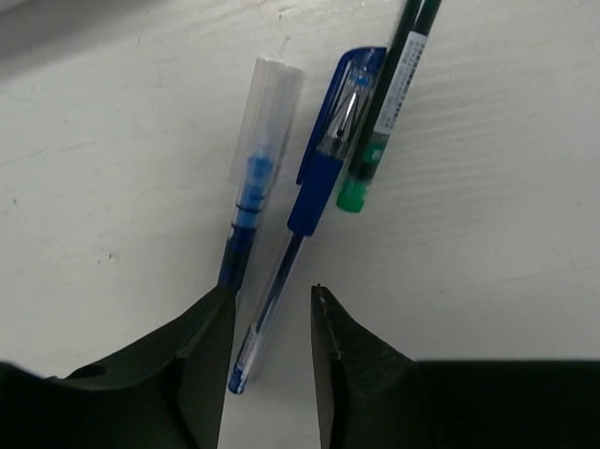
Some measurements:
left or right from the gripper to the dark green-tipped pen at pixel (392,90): Right.
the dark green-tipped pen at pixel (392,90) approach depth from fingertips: 1.5 inches.
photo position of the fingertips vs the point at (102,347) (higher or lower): Higher.
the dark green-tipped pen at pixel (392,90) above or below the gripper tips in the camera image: Above.
